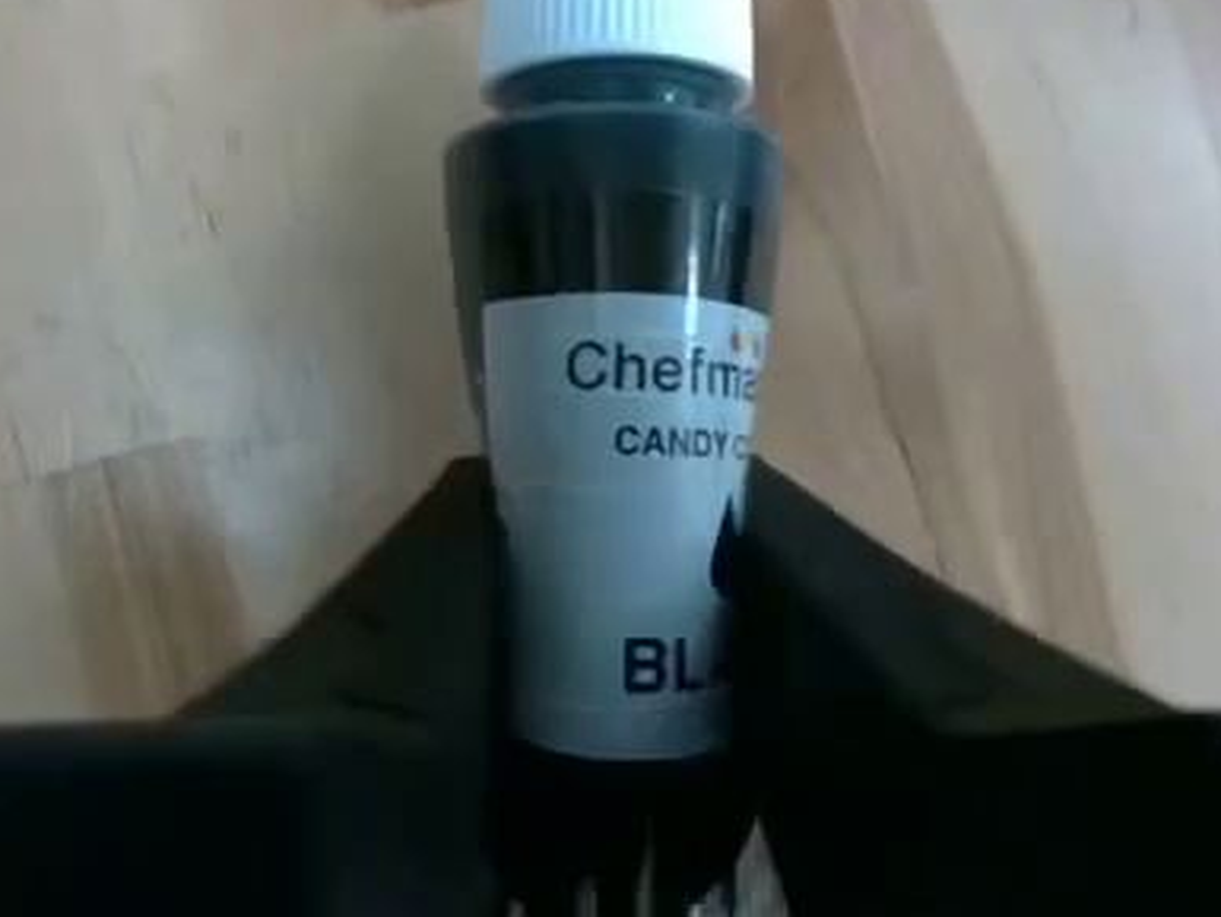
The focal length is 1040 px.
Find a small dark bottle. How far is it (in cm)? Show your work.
Position in the image: (610, 185)
Edges: (464, 345), (765, 345)
Span in pixels = 765 - 464 = 301 px
Actual span ~ 2.7 cm
Depth = focal length * actual span / span in pixels = 1040 * 2.7 / 301 = 9.3 cm
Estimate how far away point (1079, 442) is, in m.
0.129
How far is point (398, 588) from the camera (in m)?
0.076
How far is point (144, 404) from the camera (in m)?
0.122
